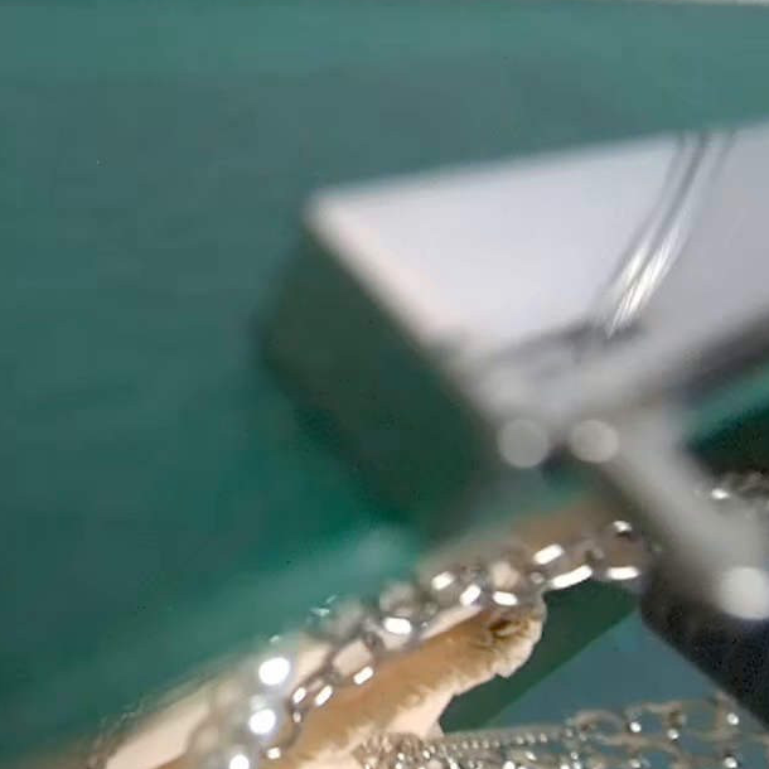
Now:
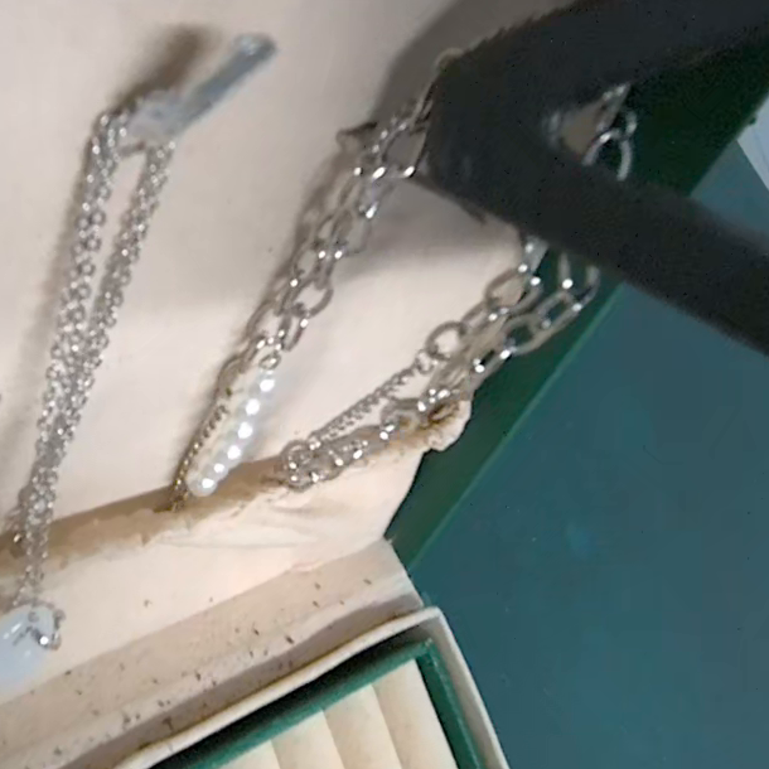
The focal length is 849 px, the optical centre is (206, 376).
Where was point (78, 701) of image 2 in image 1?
out of view
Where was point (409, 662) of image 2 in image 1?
out of view
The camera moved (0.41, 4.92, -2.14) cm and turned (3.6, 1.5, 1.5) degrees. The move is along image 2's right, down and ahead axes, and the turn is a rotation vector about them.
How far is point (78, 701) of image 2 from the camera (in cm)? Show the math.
Match in image 1: out of view, so can't triangulate
Depth ≈ 17.4 cm
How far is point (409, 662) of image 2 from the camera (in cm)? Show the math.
Match in image 1: out of view, so can't triangulate
Depth ≈ 21.3 cm
